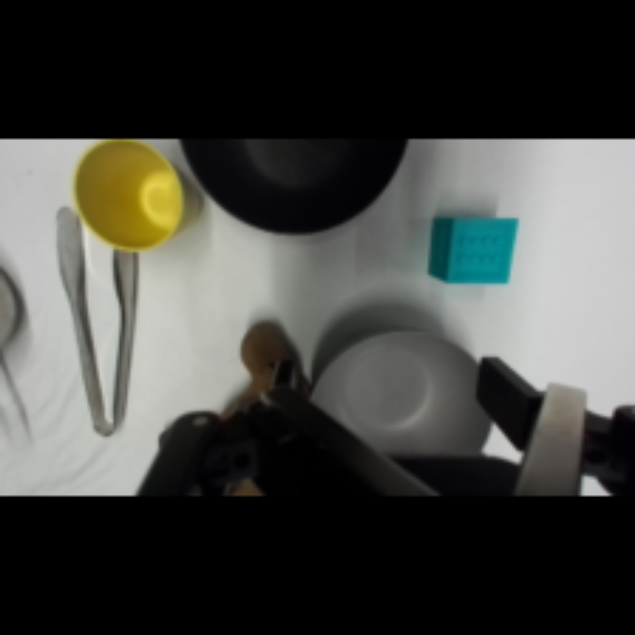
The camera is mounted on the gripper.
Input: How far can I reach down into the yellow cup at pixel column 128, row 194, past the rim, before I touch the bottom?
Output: around 75 millimeters
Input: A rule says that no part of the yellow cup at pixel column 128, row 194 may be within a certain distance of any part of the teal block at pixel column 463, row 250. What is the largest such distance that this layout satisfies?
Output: around 206 millimeters
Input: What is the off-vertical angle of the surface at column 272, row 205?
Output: around 29°
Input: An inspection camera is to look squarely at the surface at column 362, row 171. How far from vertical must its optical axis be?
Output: around 61°
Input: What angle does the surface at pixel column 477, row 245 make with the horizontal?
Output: around 2°
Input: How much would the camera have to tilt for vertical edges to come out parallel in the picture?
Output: around 76°
